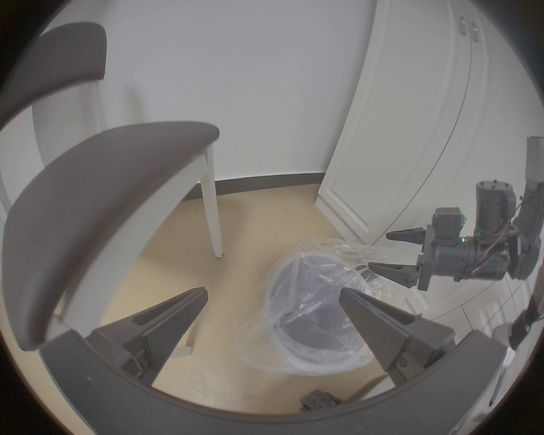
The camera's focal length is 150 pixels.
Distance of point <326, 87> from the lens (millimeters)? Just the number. 559
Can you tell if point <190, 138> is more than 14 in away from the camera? No
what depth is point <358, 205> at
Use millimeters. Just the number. 572
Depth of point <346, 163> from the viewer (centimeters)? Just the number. 57.9
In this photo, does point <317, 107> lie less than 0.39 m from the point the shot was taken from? No
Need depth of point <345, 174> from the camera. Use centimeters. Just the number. 60.0
